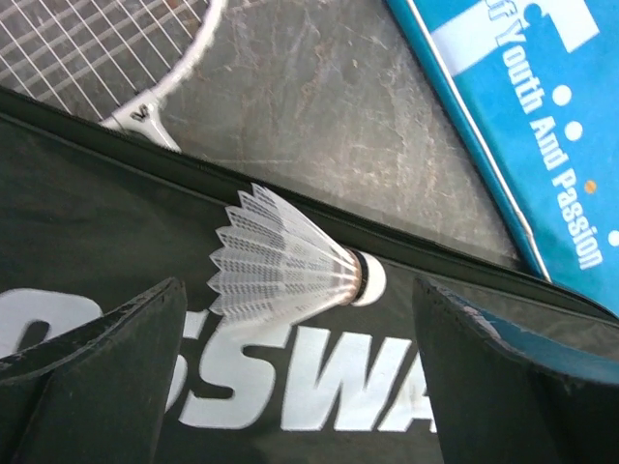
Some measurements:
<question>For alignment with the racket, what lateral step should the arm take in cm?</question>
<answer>left 9.4</answer>
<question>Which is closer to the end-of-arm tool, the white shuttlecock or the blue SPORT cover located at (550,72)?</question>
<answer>white shuttlecock</answer>
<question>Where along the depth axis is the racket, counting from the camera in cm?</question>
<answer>19.7</answer>
